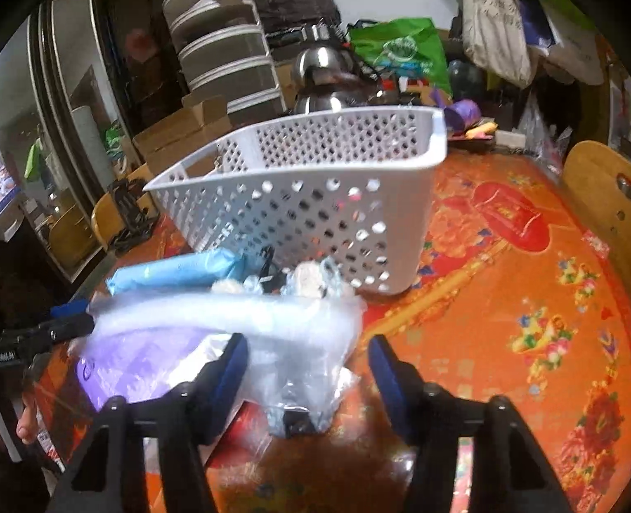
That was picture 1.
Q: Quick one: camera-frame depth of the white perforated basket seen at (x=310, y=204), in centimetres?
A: About 15.8 centimetres
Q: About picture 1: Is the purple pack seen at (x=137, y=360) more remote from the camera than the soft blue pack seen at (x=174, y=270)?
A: No
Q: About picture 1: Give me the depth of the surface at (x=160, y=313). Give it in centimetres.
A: About 13.9 centimetres
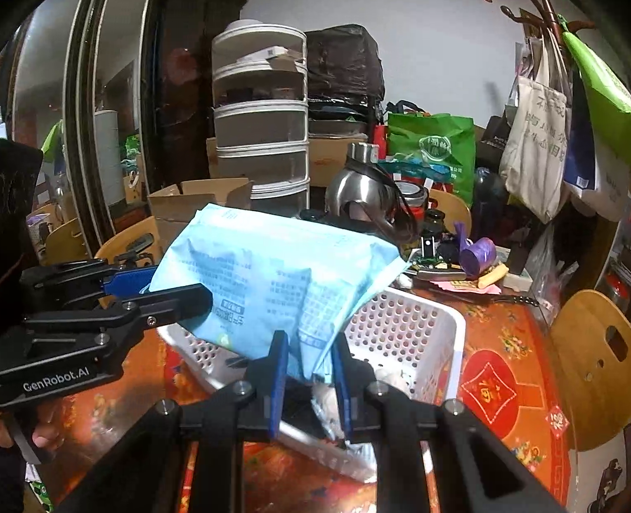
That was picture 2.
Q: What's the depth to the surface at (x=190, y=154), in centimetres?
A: About 102.6 centimetres
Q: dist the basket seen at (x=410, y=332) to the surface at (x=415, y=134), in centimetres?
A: About 89.7 centimetres
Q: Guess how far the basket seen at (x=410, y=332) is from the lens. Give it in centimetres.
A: About 30.8 centimetres
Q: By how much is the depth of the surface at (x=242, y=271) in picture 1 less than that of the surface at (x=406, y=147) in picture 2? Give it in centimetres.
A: 75.9 centimetres
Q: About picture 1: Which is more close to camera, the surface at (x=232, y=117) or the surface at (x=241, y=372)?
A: The surface at (x=241, y=372)
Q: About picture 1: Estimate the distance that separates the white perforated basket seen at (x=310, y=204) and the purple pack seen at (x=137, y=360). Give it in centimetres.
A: About 14.7 centimetres
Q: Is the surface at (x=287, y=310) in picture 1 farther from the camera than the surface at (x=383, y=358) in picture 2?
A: No
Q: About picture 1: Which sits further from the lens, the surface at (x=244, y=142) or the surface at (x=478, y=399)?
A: The surface at (x=244, y=142)
